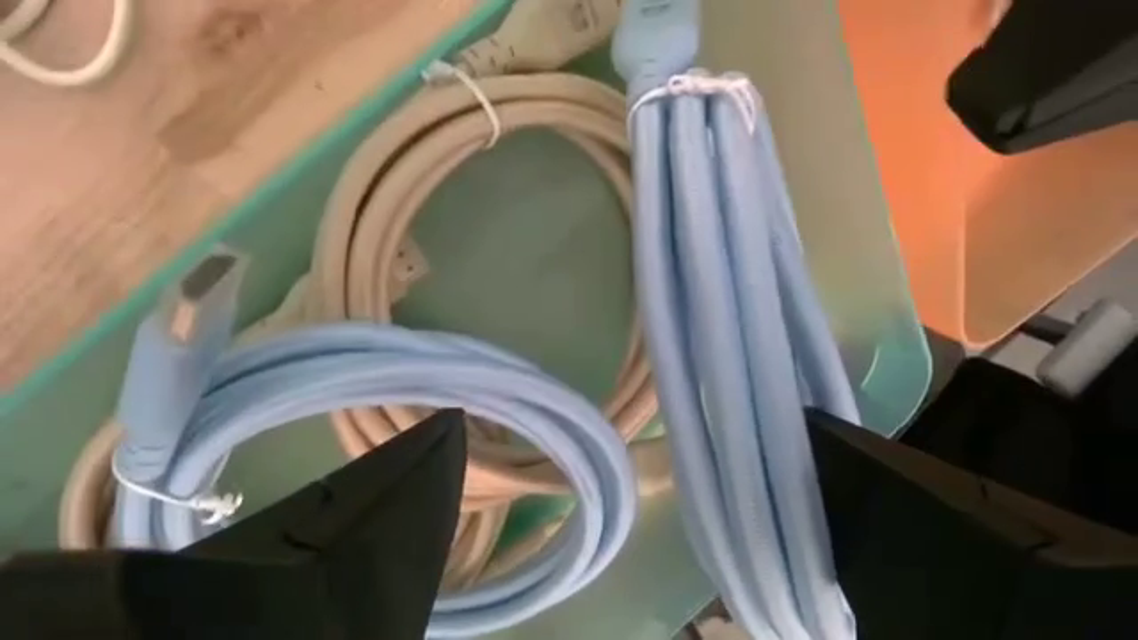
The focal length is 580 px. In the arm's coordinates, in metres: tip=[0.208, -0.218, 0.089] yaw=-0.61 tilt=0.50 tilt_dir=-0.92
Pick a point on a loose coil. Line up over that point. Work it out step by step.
Loose coil: at (445, 372)
Going straight down, the gripper lands at: (626, 426)
Offset right in the picture ≈ -0.026 m
Offset up in the picture ≈ 0.000 m
Picture right, in the arm's axes = (cos(yaw), sin(yaw)) = (cos(-0.61), sin(-0.61)) = (0.820, -0.573)
Picture up, in the arm's axes = (-sin(yaw), cos(yaw)) = (0.573, 0.820)
Move = offset right * picture right + offset up * picture up = -0.026 * (0.820, -0.573) + 0.000 * (0.573, 0.820) = (-0.021, 0.015) m
New position = tip + move = (0.208, -0.218) + (-0.021, 0.015) = (0.187, -0.203) m
Length of the move = sqrt((-0.021)^2 + 0.015^2) = 0.026 m
Lined up before moving (within 0.02 m)? 0.026 >= 0.02, so no
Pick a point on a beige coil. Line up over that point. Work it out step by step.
Beige coil: at (409, 160)
Going straight down, the gripper lands at: (626, 426)
Offset right in the picture ≈ -0.022 m
Offset up in the picture ≈ 0.040 m
Picture right, in the arm's axes = (cos(yaw), sin(yaw)) = (cos(-0.61), sin(-0.61)) = (0.820, -0.573)
Picture up, in the arm's axes = (-sin(yaw), cos(yaw)) = (0.573, 0.820)
Move = offset right * picture right + offset up * picture up = -0.022 * (0.820, -0.573) + 0.040 * (0.573, 0.820) = (0.005, 0.045) m
New position = tip + move = (0.208, -0.218) + (0.005, 0.045) = (0.213, -0.173) m
Length of the move = sqrt(0.005^2 + 0.045^2) = 0.045 m
Lined up before moving (within 0.02 m)? 0.045 >= 0.02, so no
